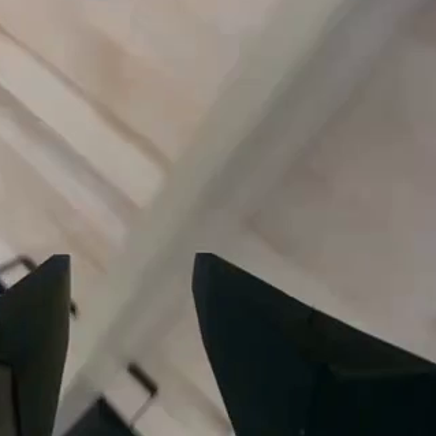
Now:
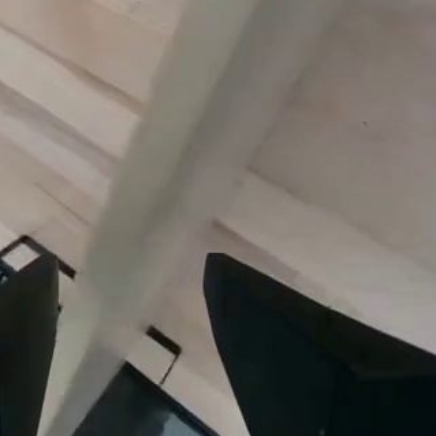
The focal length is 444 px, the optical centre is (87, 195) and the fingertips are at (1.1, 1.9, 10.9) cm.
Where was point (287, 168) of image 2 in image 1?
[281, 229]
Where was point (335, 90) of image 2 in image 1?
[335, 163]
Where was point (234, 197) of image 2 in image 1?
[231, 248]
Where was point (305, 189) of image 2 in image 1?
[296, 250]
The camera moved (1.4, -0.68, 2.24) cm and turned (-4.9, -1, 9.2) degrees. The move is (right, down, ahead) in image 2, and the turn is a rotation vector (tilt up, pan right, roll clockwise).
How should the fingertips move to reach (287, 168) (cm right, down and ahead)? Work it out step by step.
Same point in image 1: (281, 229)
Lens distortion: small
Without the rotation = (281, 229) rotated by (4.9, 1, -9.2) degrees = (290, 159)
Shift in y = 159 − 168 = -9 px, too small to triangulate
Depth ≈ 27.1 cm
Right of the camera = (x − centre x) × depth / focal length = (287 − 87) × 27.1 / 444 = 12.2 cm
Down from the camera = (y − centre y) × depth / focal length = (168 − 195) × 27.1 / 444 = -1.6 cm
From the fingertips = (right, down, depth) − fingertips = (12.2, -1.6, 27.1) − (1.1, 1.9, 10.9) = (11.1, -3.5, 16.2) cm
Is that point where the fingertips would close? no
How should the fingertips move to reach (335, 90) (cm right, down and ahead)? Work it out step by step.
Same point in image 1: (335, 163)
Lens distortion: small
Without the rotation = (335, 163) rotated by (4.9, 1, -9.2) degrees = (337, 83)
Shift in y = 83 − 90 = -7 px, too small to triangulate
Depth ≈ 24.1 cm
Right of the camera = (x − centre x) × depth / focal length = (335 − 87) × 24.1 / 444 = 13.5 cm
Down from the camera = (y − centre y) × depth / focal length = (90 − 195) × 24.1 / 444 = -5.7 cm
From the fingertips = (right, down, depth) − fingertips = (13.5, -5.7, 24.1) − (1.1, 1.9, 10.9) = (12.4, -7.6, 13.2) cm
Is that point where the fingertips would close? no
